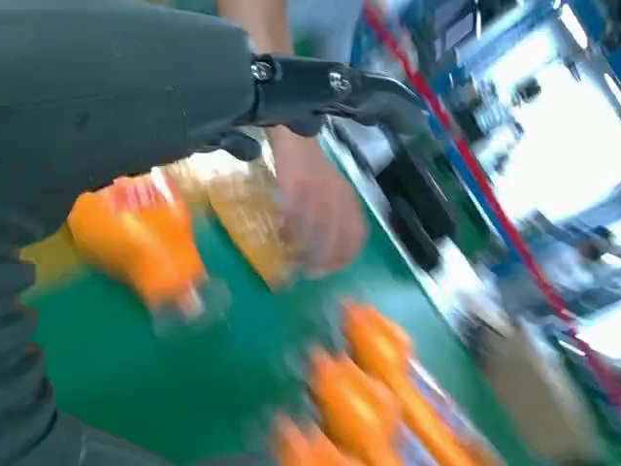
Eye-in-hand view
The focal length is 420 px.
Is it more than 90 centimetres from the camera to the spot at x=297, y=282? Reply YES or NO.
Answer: NO.
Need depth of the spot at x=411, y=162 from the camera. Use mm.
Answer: ~999 millimetres.
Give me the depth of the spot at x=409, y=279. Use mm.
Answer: ~871 millimetres.
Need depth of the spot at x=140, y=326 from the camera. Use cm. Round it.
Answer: ~32 centimetres.
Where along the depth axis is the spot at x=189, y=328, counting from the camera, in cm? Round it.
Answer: ~36 centimetres.
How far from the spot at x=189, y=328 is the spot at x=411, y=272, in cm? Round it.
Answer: ~63 centimetres.
